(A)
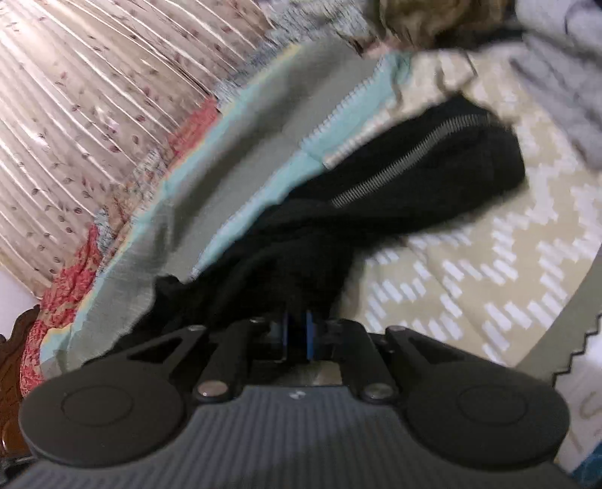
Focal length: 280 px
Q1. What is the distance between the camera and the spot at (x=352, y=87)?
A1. 13.5 inches

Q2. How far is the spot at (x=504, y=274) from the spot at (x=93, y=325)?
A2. 34.5 inches

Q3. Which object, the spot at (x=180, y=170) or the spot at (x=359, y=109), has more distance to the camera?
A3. the spot at (x=180, y=170)

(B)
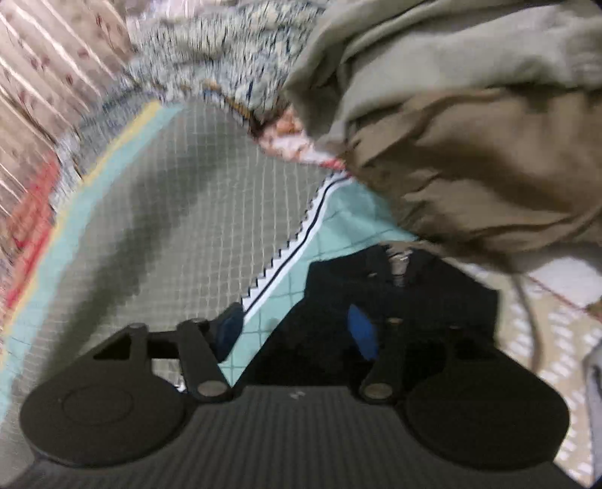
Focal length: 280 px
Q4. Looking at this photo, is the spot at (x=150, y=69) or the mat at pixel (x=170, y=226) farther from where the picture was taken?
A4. the spot at (x=150, y=69)

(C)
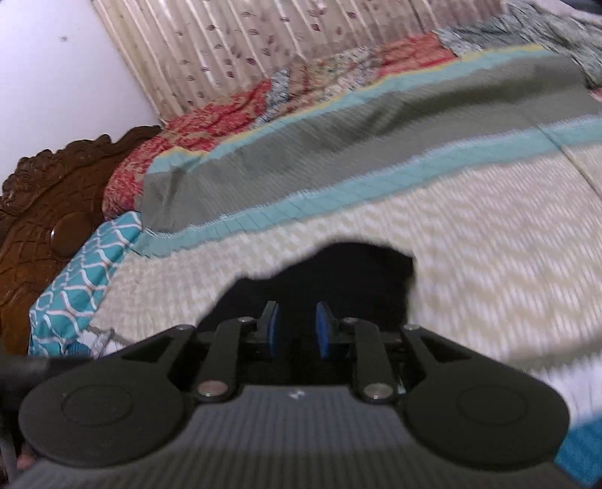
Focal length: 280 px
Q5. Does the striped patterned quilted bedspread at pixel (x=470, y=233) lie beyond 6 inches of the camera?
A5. yes

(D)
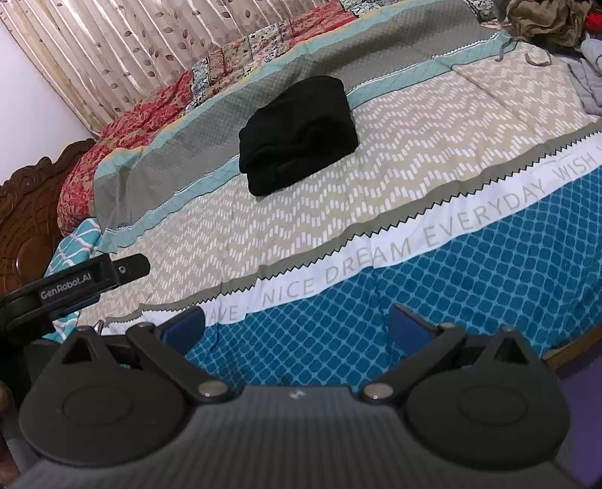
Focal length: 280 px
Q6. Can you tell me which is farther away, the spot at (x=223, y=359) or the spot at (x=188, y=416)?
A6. the spot at (x=223, y=359)

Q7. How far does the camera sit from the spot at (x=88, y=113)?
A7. 45.8 inches

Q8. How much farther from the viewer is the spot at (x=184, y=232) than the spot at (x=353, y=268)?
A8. 10.5 inches

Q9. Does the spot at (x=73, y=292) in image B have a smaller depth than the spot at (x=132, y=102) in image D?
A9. yes

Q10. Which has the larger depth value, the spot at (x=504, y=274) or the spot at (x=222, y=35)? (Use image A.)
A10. the spot at (x=222, y=35)

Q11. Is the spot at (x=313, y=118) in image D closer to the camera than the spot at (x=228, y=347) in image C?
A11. no

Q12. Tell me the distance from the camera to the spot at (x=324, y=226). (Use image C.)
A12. 16.7 inches

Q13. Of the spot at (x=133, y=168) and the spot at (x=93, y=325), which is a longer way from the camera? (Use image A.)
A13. the spot at (x=133, y=168)

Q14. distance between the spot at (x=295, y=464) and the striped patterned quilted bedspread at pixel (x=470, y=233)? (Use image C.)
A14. 11.0 inches

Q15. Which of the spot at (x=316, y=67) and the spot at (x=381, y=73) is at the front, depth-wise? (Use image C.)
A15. the spot at (x=381, y=73)

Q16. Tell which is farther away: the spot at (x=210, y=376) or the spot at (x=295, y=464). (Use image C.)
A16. the spot at (x=210, y=376)

